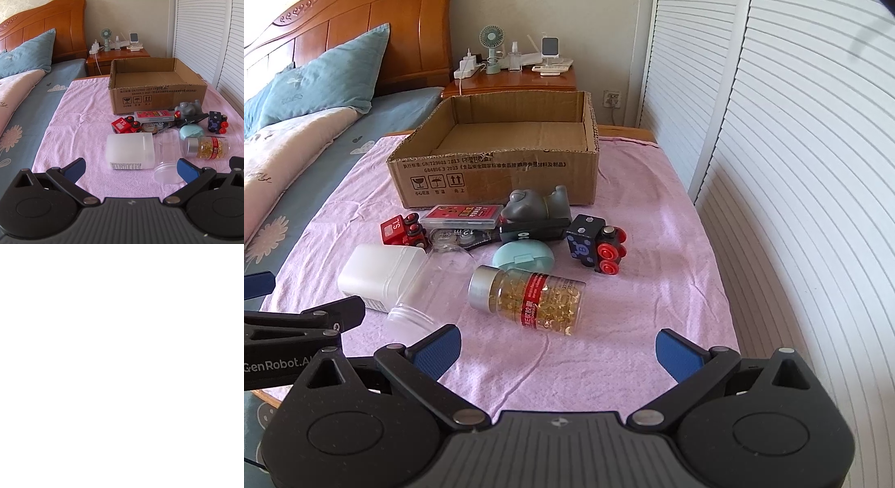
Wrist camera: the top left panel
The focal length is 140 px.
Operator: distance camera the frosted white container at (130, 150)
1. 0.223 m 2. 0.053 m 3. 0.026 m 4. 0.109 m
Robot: 1
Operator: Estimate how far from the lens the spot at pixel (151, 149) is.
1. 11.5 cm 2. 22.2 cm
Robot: 2
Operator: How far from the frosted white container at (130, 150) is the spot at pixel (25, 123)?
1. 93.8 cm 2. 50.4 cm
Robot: 2
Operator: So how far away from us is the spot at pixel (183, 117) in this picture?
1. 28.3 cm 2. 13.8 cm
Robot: 1
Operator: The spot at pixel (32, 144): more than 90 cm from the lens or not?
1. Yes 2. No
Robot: 2
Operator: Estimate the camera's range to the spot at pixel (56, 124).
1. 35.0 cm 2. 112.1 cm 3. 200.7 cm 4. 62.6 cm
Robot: 1
